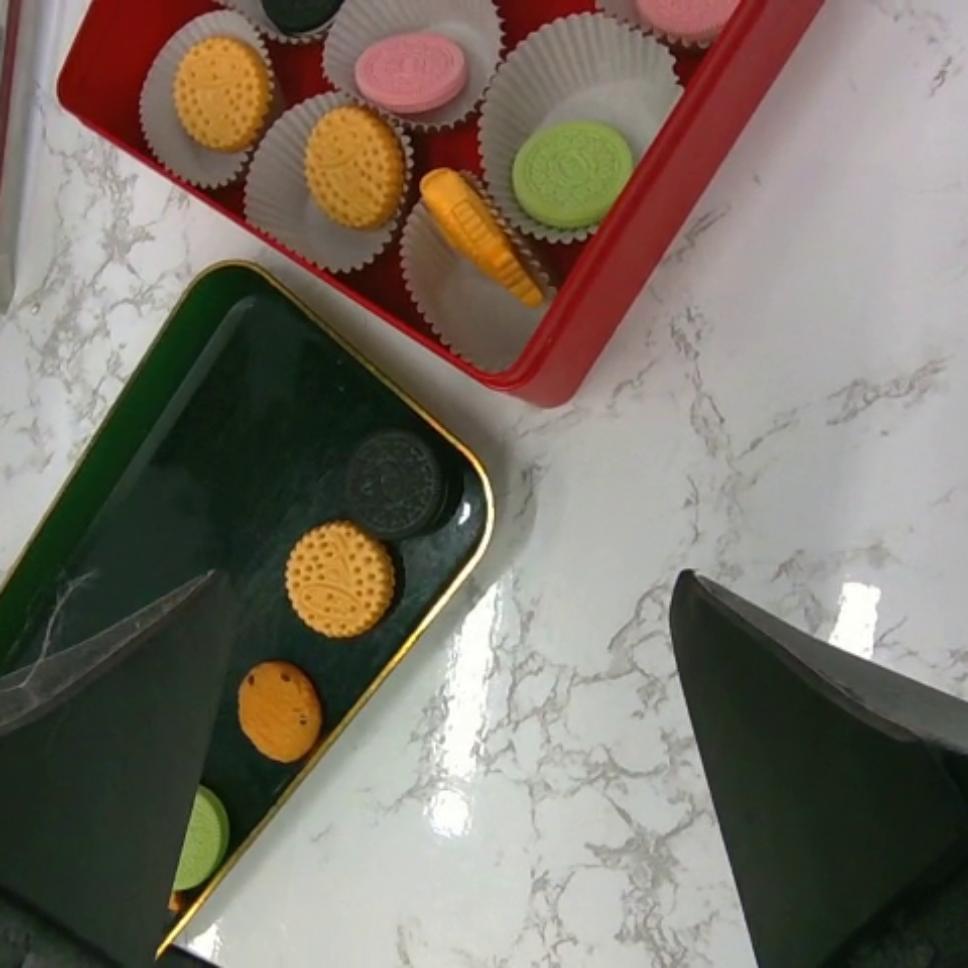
Input: The dark cookie at [402, 495], relative to the gripper: left side or right side?
a: left
b: right
Output: a
Input: Relative to the TCP, is the tray at [212, 464] off to the right?
a: Yes
b: No
Output: b
Input: Work out how far the gripper fingertips are from the red box at [603, 271].
a: 0.15 m
b: 0.25 m
c: 0.05 m
d: 0.08 m
Output: a
Input: how much left or right till im lined up with the orange cookie at [337, 565]
a: left: 0.05 m
b: right: 0.05 m
Output: a
Input: If the hand keeps moving straight where it points, how far until the fingertips are level with the orange cookie at [337, 565]?
a: 0.05 m
b: 0.11 m
Output: b
